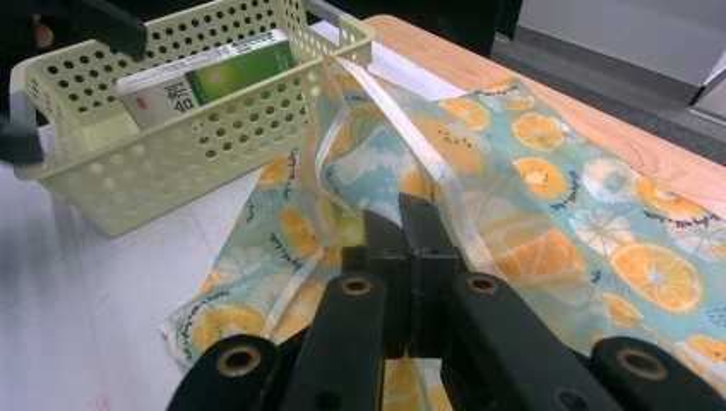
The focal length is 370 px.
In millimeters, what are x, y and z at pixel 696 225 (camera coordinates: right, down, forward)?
(232, 13, 256)

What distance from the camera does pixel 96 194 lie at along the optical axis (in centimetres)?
27.1

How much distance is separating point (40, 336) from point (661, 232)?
17.17 inches

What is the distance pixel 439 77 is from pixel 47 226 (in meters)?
0.413

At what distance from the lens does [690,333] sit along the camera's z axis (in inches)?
8.36

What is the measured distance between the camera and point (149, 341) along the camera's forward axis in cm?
24.6

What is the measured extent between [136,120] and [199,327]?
174mm

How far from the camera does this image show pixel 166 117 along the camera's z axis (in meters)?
0.302

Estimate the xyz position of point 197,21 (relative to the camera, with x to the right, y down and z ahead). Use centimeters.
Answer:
(-18.6, -21.1, 42.0)

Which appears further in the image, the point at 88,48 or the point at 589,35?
the point at 589,35

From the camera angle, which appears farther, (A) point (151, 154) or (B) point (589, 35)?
(B) point (589, 35)

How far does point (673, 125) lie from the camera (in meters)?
1.195

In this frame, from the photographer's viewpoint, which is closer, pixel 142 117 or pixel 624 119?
pixel 142 117

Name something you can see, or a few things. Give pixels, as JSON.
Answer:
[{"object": "white strap", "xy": [403, 120]}]

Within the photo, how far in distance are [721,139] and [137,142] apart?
155.0 cm

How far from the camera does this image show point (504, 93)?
37.0 cm

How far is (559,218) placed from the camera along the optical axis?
0.271 m

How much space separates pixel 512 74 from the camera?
0.437 meters
